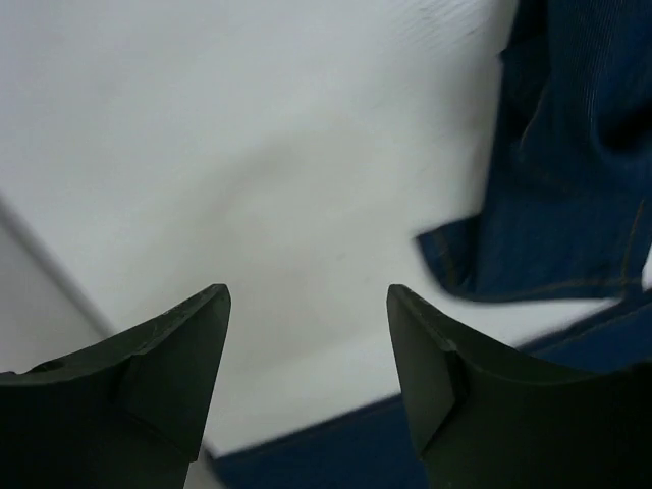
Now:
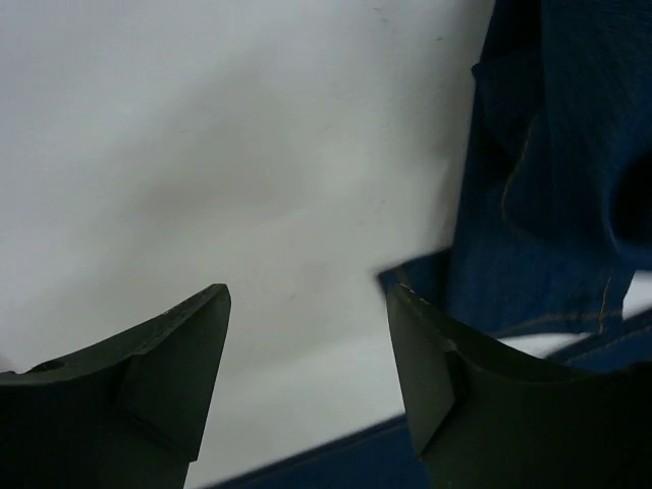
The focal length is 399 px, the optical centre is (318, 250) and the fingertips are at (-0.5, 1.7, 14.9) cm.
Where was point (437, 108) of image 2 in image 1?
[470, 89]
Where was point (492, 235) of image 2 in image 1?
[519, 199]
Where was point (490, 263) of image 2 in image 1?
[517, 225]
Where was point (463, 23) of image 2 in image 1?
[493, 16]
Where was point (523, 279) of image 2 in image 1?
[547, 242]
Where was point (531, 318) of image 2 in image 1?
[555, 281]
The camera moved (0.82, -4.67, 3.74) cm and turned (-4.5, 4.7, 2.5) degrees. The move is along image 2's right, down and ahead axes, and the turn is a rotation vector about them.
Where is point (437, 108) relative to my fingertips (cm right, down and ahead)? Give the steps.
Same point in image 1: (470, 89)
Lens distortion: small
With the camera's turn undone = (470, 89) rotated by (4.5, -4.7, -2.5) degrees = (430, 50)
Disparity in y = 50 − 108 = -58 px
Pixels from centre = 50 − 250 = -200 px
Depth = (focal length × move down − pixels from centre × move ahead) / disparity = (399 × (-4.67) − (-200) × 3.74) / (-58) = (-1863.33 − (-748)) / (-58) = -1115.33 / (-58) = 19.2 cm
Right of the camera = (x − centre x) × depth / focal length = (437 − 318) × 19.2 / 399 = 5.7 cm
Down from the camera = (y − centre y) × depth / focal length = (108 − 250) × 19.2 / 399 = -6.8 cm
Offset = (right, down, depth) − fingertips = (5.7, -6.8, 19.2) − (-0.5, 1.7, 14.9) = (6.2, -8.5, 4.3) cm
If I closed now, would that point be between the fingertips? no
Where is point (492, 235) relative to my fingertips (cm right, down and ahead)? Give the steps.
Same point in image 1: (519, 199)
Lens distortion: small
With the camera's turn undone = (519, 199) rotated by (4.5, -4.7, -2.5) degrees = (479, 161)
Disparity in y = 161 − 235 = -74 px
Pixels from centre = 161 − 250 = -89 px
Depth = (focal length × move down − pixels from centre × move ahead) / disparity = (399 × (-4.67) − (-89) × 3.74) / (-74) = (-1863.33 − (-332.86)) / (-74) = -1530.47 / (-74) = 20.7 cm
Right of the camera = (x − centre x) × depth / focal length = (492 − 318) × 20.7 / 399 = 9.0 cm
Down from the camera = (y − centre y) × depth / focal length = (235 − 250) × 20.7 / 399 = -0.8 cm
Offset = (right, down, depth) − fingertips = (9.0, -0.8, 20.7) − (-0.5, 1.7, 14.9) = (9.5, -2.5, 5.8) cm
If I closed now, would that point be between the fingertips? no
